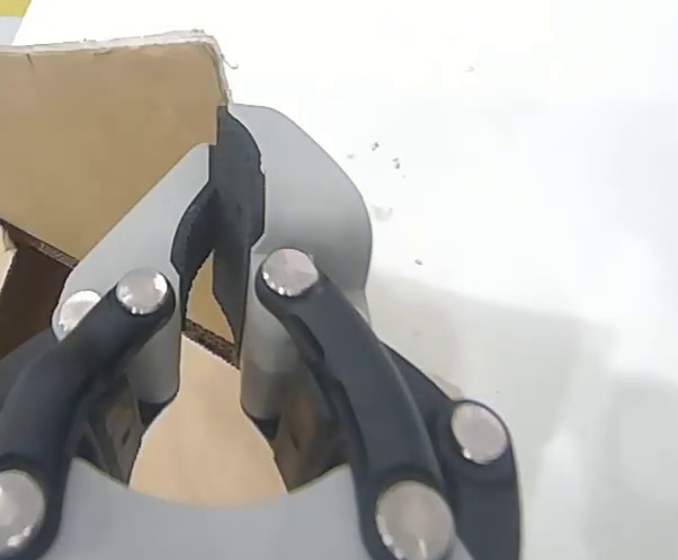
**Question:** More than 61 cm between the camera and the point at (652,467)?
A) Yes
B) No
**Answer:** B) No

**Question:** For the point at (475,381) and the point at (677,489), whose distance to the camera is larger?
A) the point at (677,489)
B) the point at (475,381)
**Answer:** B) the point at (475,381)

**Question:** depth from camera for the point at (223,220)
A) 21.2 cm
B) 11.0 cm
**Answer:** B) 11.0 cm

**Question:** The point at (580,120) or the point at (389,157): which one is farther away from the camera?
A) the point at (580,120)
B) the point at (389,157)
**Answer:** B) the point at (389,157)

**Question:** How far is the point at (559,506) from me, looking through this camera?
A) 9.1 cm
B) 29.8 cm
C) 16.5 cm
**Answer:** B) 29.8 cm

**Question:** What's the as-the-crow-flies distance from the point at (580,120) to the point at (223,220)?
A) 26.2 cm
B) 5.5 cm
C) 2.5 cm
D) 12.0 cm
**Answer:** A) 26.2 cm

**Question:** how far away is the point at (475,381) from the point at (677,489)
A) 6.0 cm
B) 3.8 cm
C) 2.5 cm
D) 9.3 cm
**Answer:** D) 9.3 cm

**Question:** Estimate the real-world distance between the point at (389,157) and the point at (652,467).
A) 20.5 cm
B) 9.4 cm
**Answer:** A) 20.5 cm

